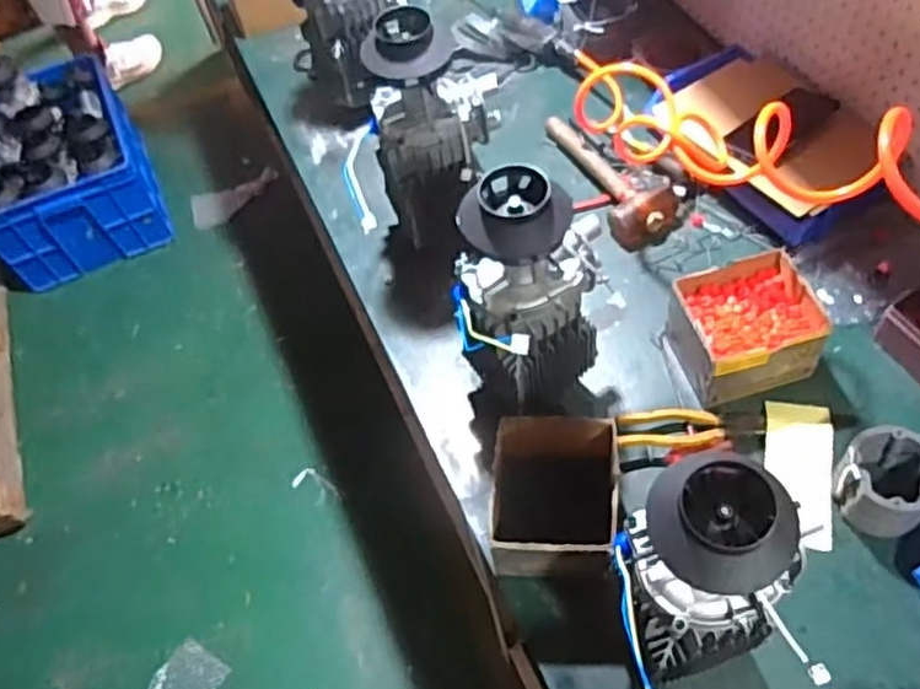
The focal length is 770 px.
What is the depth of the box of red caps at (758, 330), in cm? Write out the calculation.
Opposite edges: (672, 349), (820, 302)
Real size parallel to the image plane ≈ 19.5 cm
Apparent size = sqrt((820 - 672)^2 + (349 - 302)^2) = 155 px
Depth = focal length * real size / apparent size = 770 * 19.5 / 155 = 96.9 cm
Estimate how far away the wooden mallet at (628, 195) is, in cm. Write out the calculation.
Opposite edges: (552, 116), (642, 250)
Real size parallel to the image plane ≈ 24.4 cm
Apparent size = sqrt((642 - 552)^2 + (250 - 116)^2) = 161 px
Depth = focal length * real size / apparent size = 770 * 24.4 / 161 = 116.7 cm
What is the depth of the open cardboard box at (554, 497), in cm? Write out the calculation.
Opposite edges: (554, 416), (554, 576)
Real size parallel to the image plane ≈ 17.5 cm
Apparent size = 576 - 416 = 160 px
Depth = focal length * real size / apparent size = 770 * 17.5 / 160 = 84.2 cm
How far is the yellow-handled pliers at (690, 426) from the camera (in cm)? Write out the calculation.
Opposite edges: (616, 428), (766, 428)
Real size parallel to the image plane ≈ 18.2 cm
Apparent size = 766 - 616 = 150 px
Depth = focal length * real size / apparent size = 770 * 18.2 / 150 = 93.4 cm
